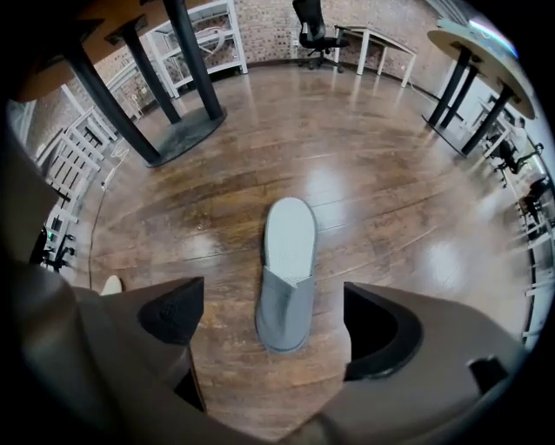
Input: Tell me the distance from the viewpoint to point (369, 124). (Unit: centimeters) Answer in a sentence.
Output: The estimated depth of point (369, 124) from the camera is 47.5 centimeters.
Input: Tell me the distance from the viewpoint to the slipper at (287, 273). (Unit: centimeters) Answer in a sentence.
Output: The estimated depth of the slipper at (287, 273) from the camera is 25.1 centimeters.
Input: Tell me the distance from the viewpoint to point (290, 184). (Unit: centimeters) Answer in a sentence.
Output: The estimated depth of point (290, 184) from the camera is 37.1 centimeters.
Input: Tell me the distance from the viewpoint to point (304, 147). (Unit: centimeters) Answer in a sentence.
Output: The estimated depth of point (304, 147) from the camera is 42.4 centimeters.
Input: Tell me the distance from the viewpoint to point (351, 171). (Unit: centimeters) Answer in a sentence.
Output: The estimated depth of point (351, 171) from the camera is 37.4 centimeters.
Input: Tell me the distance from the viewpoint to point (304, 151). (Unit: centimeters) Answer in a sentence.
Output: The estimated depth of point (304, 151) from the camera is 41.5 centimeters.
